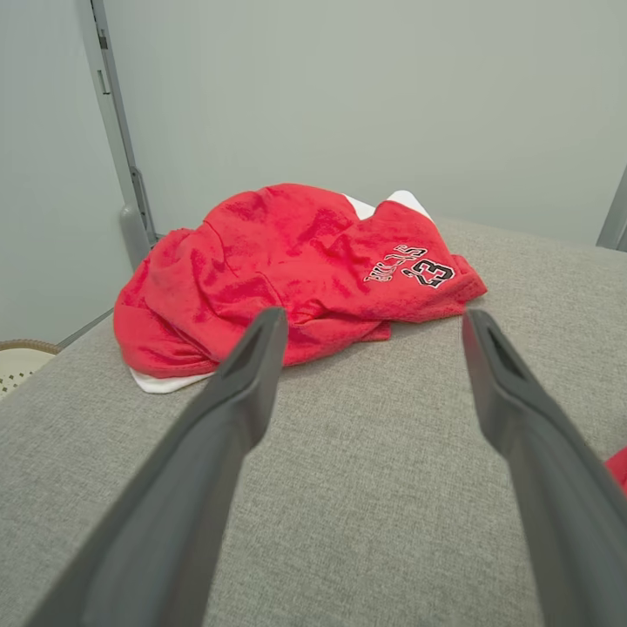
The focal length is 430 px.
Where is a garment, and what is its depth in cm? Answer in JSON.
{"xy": [289, 249], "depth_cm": 37.1}
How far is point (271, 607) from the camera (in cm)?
16.9
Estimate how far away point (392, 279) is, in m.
0.29
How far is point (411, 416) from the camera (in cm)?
23.7
